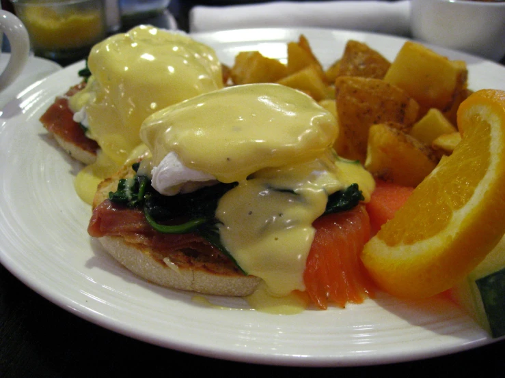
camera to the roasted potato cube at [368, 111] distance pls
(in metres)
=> 0.289 metres
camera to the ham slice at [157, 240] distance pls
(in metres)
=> 0.236 metres
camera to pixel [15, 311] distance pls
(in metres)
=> 0.227 metres
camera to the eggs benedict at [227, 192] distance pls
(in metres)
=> 0.236 metres
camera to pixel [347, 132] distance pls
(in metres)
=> 0.294 metres
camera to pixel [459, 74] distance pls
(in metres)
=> 0.290 metres
